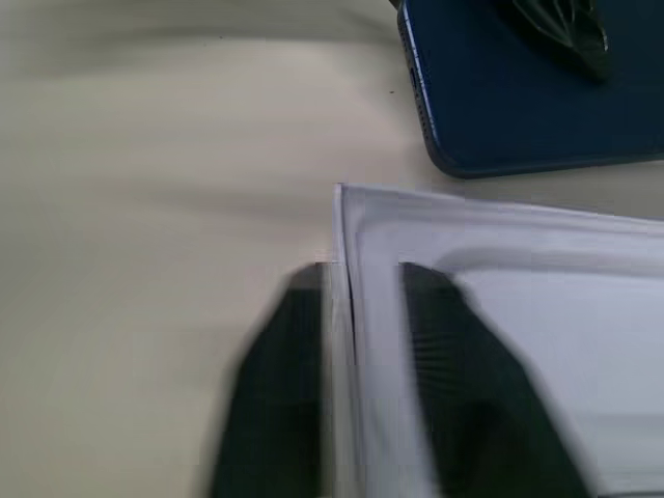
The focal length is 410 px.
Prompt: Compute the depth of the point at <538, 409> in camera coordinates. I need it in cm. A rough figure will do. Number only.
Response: 6

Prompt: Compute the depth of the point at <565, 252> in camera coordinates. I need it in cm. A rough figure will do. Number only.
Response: 13

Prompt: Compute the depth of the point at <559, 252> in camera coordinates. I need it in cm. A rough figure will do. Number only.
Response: 13

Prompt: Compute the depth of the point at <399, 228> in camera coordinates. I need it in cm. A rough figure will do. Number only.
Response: 12

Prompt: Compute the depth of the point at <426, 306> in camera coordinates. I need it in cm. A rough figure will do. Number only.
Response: 8

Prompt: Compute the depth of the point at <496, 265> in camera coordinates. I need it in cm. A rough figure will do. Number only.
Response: 13

